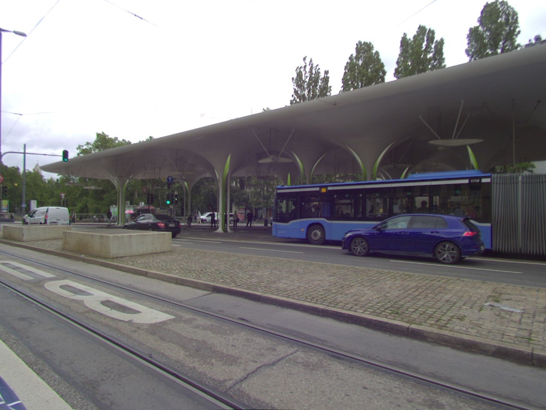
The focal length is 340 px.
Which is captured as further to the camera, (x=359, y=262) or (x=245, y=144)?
(x=245, y=144)

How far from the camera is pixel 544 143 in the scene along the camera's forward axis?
29.6m

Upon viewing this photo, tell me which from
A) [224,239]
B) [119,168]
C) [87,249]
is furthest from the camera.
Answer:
[119,168]

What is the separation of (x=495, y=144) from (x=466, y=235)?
1622 centimetres

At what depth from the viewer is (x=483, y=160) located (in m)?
23.2

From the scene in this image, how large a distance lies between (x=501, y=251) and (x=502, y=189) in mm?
3569

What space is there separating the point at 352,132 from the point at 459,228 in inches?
417

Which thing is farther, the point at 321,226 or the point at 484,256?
the point at 321,226

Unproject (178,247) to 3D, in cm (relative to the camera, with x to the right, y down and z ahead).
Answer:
(-345, 149, 1226)

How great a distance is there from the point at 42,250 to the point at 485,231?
14299 mm

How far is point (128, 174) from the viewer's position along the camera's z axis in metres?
35.8

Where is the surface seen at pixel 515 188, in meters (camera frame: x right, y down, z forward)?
(8.05, -0.55, 11.74)

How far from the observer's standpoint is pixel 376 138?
19.8 metres

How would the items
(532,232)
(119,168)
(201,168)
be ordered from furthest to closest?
(201,168) > (119,168) > (532,232)

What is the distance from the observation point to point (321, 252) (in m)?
12.6

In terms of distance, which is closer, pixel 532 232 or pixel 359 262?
pixel 359 262

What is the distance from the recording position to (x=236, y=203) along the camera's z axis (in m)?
69.0

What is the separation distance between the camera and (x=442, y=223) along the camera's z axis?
33.8 feet

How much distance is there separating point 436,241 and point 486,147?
52.9 feet

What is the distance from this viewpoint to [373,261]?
9.81 metres

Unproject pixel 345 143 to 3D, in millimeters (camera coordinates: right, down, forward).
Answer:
(4440, -3651, 21109)

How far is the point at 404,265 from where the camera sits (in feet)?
29.7

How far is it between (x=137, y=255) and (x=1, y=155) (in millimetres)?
20947
